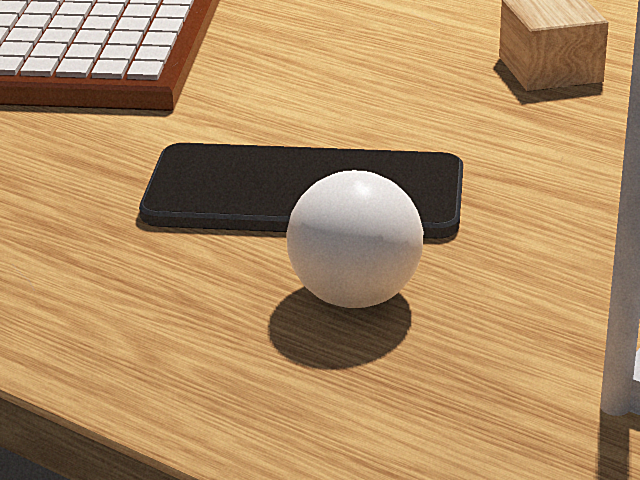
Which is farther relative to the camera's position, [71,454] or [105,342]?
[105,342]

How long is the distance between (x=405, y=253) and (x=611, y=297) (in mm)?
95

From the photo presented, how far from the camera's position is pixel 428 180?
73.8 cm

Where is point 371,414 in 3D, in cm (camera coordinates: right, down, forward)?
(2.0, 6.6, 59.9)

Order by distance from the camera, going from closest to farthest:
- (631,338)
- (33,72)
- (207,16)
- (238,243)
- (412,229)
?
(631,338) → (412,229) → (238,243) → (33,72) → (207,16)

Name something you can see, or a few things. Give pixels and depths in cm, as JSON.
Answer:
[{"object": "ball", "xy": [354, 239], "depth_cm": 62.5}]

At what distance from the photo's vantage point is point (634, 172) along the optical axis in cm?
54.3

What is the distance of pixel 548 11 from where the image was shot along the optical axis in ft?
2.75

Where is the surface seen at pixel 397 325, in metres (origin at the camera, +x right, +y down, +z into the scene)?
(0.032, 0.035, 0.650)

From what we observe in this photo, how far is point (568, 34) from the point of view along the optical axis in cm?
82.3

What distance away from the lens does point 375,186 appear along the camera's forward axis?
637mm

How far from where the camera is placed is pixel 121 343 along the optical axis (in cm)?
64.2

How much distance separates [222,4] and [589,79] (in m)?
0.23

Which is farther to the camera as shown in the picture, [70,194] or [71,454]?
[70,194]

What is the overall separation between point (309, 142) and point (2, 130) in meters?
0.16

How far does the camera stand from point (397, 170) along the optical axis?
29.39 inches

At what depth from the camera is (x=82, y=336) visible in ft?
2.12

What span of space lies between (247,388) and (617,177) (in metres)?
0.24
